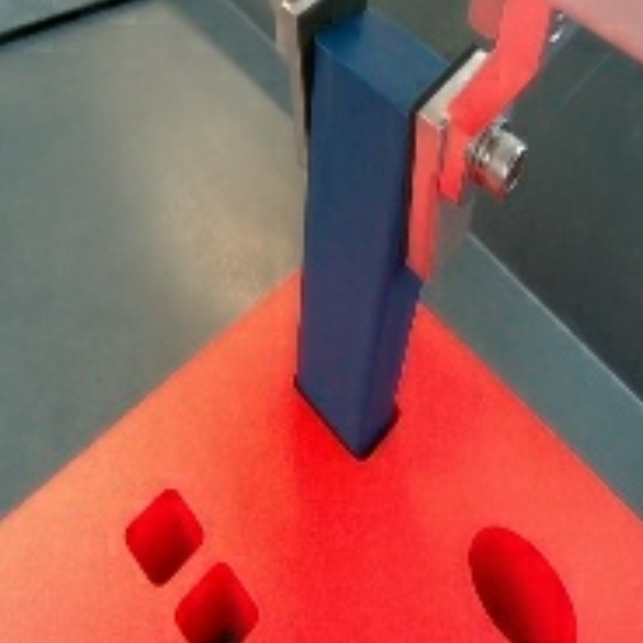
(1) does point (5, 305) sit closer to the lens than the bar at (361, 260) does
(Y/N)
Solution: N
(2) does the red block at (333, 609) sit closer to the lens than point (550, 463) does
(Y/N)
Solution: Y
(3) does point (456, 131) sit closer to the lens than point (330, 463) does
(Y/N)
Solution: Y
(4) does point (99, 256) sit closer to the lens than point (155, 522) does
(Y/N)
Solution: N
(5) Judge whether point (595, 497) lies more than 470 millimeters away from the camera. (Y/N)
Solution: N
